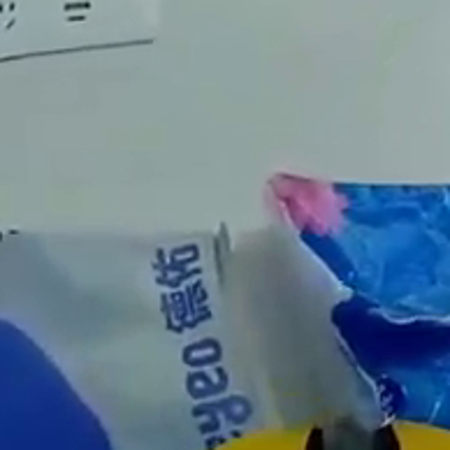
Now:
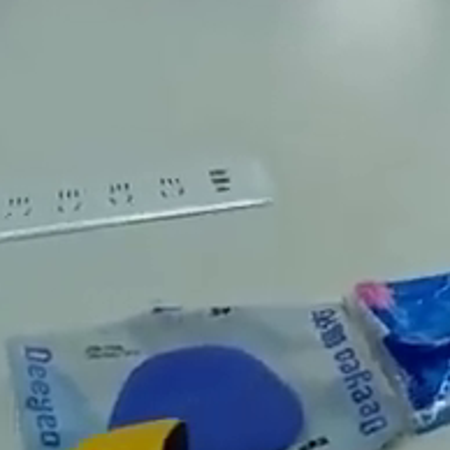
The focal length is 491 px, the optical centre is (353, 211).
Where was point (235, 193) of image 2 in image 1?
[95, 25]
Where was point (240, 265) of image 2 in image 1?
[62, 145]
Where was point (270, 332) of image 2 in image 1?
[68, 288]
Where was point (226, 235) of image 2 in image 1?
[56, 91]
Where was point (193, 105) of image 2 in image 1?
out of view
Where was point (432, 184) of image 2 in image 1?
[429, 40]
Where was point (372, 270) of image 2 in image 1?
[303, 166]
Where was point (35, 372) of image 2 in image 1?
out of view
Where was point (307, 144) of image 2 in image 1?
out of view
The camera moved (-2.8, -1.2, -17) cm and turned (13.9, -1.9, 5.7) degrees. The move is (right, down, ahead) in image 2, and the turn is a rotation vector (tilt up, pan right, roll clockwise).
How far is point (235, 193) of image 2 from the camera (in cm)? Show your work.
Match in image 1: (95, 25)
Lens distortion: too large to triangulate
Depth: about 38.7 cm
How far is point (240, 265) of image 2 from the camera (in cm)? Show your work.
Match in image 1: (62, 145)
Lens distortion: too large to triangulate
Depth: about 33.9 cm
